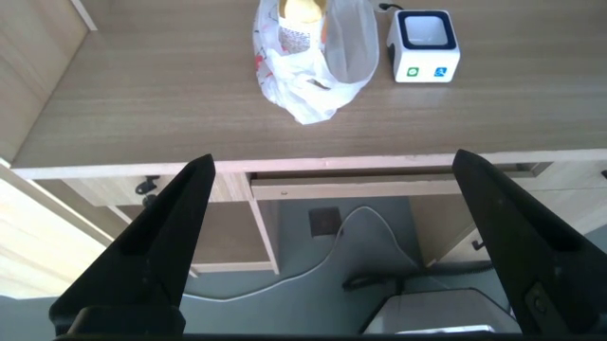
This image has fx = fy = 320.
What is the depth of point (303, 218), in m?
1.15
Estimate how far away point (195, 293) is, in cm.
102.7
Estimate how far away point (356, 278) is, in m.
1.03
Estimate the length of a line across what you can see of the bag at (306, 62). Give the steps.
Real size: about 19.4 cm
Edge pixels: (255, 62), (377, 62)
Size in the image = 377 - 255 = 122 px
